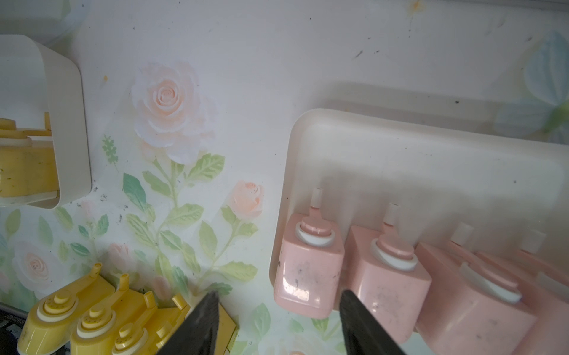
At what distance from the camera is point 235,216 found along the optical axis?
257mm

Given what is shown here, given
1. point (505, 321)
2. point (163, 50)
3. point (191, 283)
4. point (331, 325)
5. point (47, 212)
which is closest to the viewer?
point (505, 321)

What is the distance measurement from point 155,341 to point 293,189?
25.1 centimetres

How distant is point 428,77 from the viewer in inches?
7.64

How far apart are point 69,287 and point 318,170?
0.369 meters

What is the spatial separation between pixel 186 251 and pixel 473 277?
12.27 inches

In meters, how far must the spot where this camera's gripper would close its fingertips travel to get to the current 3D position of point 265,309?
0.212

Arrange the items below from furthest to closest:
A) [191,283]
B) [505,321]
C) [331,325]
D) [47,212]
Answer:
[47,212]
[191,283]
[331,325]
[505,321]

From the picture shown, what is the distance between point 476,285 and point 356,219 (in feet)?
0.342

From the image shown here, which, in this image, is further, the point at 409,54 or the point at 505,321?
the point at 409,54

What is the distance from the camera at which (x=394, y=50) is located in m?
0.195

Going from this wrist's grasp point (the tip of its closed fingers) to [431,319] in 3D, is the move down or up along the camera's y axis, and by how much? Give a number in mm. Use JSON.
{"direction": "down", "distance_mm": 55}

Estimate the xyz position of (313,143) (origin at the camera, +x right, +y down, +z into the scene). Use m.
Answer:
(0.038, -0.043, 0.221)

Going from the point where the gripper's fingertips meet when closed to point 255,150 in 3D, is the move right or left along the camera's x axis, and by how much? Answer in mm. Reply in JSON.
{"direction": "left", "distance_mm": 29}

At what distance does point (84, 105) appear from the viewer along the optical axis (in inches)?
10.48

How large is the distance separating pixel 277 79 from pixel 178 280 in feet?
0.953

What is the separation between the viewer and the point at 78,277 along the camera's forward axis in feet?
1.081

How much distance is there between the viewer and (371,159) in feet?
0.702

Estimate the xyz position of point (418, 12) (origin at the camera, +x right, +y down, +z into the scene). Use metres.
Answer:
(0.130, -0.151, 0.186)

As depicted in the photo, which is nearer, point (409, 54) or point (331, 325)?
point (409, 54)

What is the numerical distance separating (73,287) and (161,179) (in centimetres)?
19.2

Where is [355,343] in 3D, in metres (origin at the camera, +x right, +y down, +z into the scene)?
(0.029, 0.057, 0.077)

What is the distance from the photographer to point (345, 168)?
0.220 meters

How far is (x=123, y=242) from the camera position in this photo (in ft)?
0.980

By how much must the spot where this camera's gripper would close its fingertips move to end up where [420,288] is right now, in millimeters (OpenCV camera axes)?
(107, 23, 57)

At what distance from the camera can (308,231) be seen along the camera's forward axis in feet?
0.561

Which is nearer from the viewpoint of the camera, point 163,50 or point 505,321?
point 505,321
